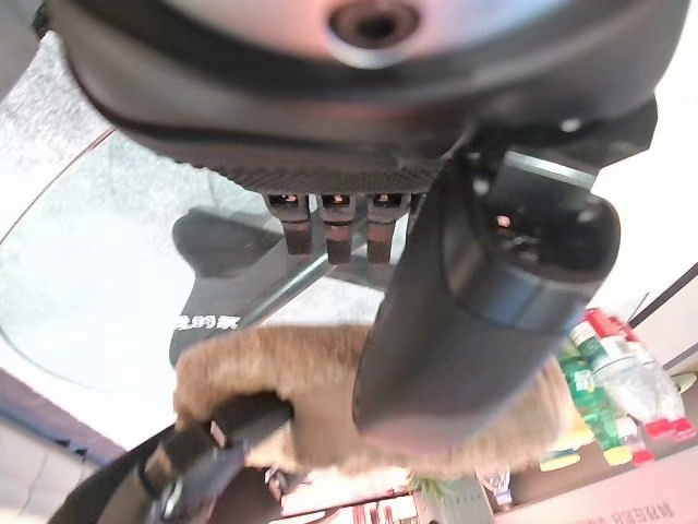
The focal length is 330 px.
* **less depth (the surface at x=540, y=352 vs the surface at x=76, y=223):** The surface at x=540, y=352.
* **the surface at x=509, y=365 z distance from camera:** 6.6 cm.
* **which nearer the surface at x=125, y=197 or the surface at x=315, y=187:** The surface at x=315, y=187.
